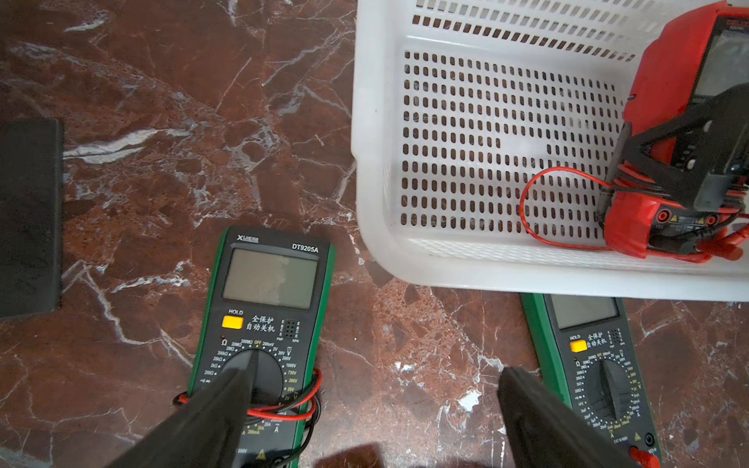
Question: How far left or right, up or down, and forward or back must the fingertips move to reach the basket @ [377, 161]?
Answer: right by 0.1 inches, up by 2.2 inches and forward by 3.0 inches

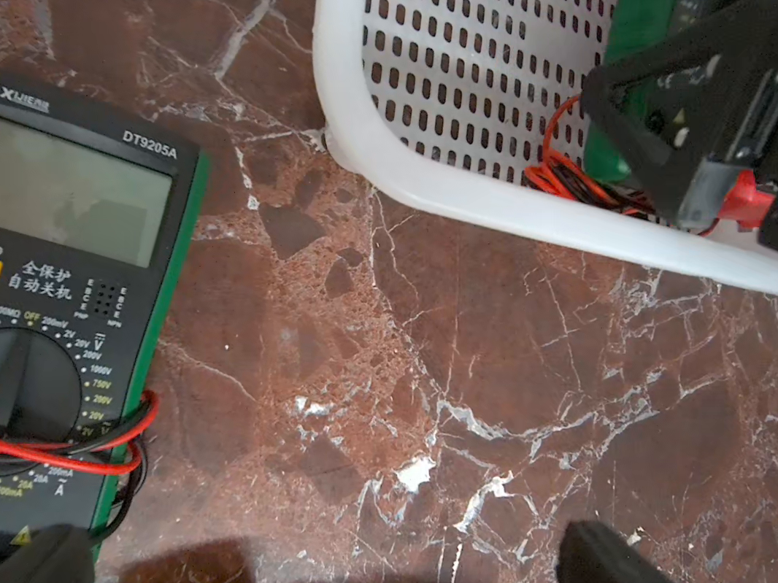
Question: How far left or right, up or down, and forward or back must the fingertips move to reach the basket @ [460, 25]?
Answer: right by 2.9 inches, up by 3.1 inches and forward by 8.8 inches

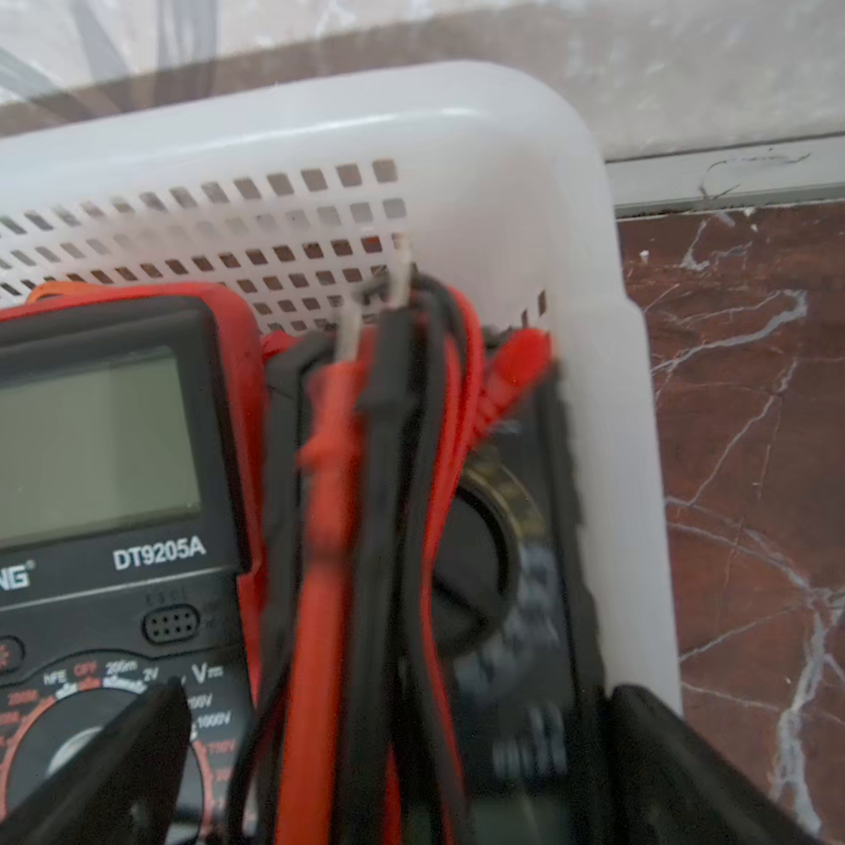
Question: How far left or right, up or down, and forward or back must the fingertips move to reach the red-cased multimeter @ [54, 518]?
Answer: left by 3.0 inches, up by 0.9 inches and forward by 1.0 inches

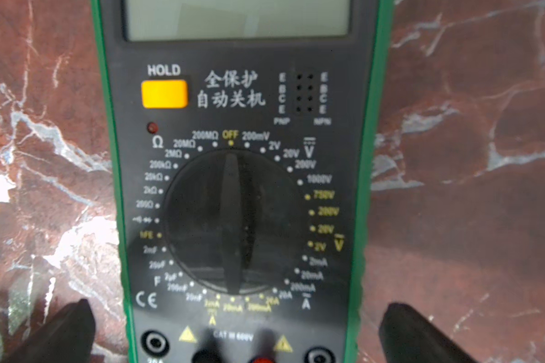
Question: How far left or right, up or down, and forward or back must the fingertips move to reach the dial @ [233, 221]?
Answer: left by 0.0 inches, up by 1.0 inches and forward by 0.4 inches

